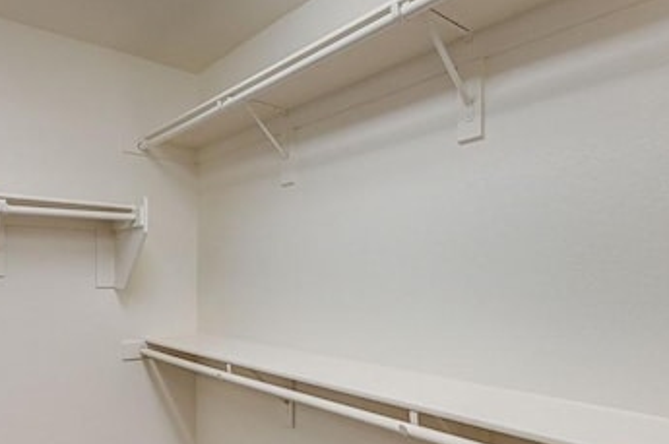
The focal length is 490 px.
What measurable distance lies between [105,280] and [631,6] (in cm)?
222

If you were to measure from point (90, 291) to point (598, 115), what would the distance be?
214 cm

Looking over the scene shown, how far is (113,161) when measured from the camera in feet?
7.92

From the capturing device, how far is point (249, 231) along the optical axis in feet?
7.42

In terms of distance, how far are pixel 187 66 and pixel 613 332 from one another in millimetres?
2330

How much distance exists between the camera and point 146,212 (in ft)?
7.10

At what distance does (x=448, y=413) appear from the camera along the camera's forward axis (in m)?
1.04

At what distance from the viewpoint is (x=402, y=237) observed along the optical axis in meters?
1.56

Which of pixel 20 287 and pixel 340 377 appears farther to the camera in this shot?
pixel 20 287

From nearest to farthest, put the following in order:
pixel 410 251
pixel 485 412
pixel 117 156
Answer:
pixel 485 412, pixel 410 251, pixel 117 156

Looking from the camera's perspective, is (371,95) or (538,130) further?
(371,95)

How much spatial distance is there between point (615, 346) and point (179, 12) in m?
1.98

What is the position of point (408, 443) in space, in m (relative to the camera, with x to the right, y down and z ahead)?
(0.23, 0.69, 1.45)

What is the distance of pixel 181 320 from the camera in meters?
2.54

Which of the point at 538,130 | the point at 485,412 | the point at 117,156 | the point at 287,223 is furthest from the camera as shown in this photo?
the point at 117,156

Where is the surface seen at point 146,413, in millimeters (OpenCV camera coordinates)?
(-922, 951, 2354)

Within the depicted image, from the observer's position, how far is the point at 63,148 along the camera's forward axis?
2283 mm

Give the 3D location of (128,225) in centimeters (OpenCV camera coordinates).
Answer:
(-91, 3, 225)

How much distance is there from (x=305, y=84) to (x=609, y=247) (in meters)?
1.12

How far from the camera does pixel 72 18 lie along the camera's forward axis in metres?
2.18

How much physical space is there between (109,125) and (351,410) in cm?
183

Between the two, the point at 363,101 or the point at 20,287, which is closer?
the point at 363,101

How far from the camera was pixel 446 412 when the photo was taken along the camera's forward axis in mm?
1052
